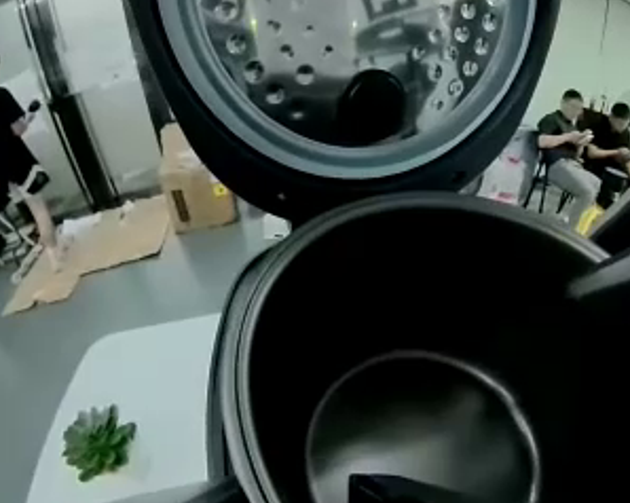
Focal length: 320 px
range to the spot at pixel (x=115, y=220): 8 ft.
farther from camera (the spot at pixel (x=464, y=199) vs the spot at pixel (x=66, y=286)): The spot at pixel (x=66, y=286).
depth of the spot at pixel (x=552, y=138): 8 ft.
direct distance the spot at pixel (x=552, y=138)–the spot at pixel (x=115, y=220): 13 ft.
